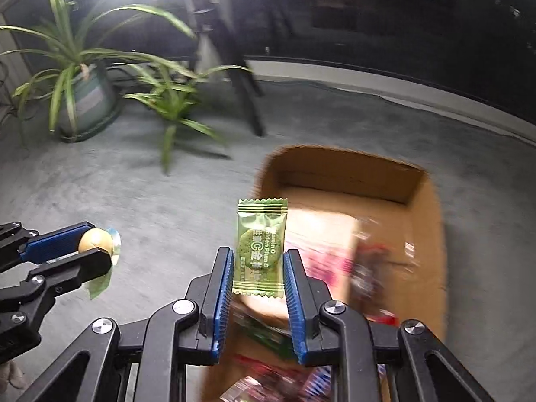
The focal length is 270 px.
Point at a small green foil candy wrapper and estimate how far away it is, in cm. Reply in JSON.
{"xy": [260, 249], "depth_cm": 12.5}
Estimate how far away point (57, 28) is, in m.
0.26
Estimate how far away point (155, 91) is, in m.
0.29
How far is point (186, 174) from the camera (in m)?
0.33
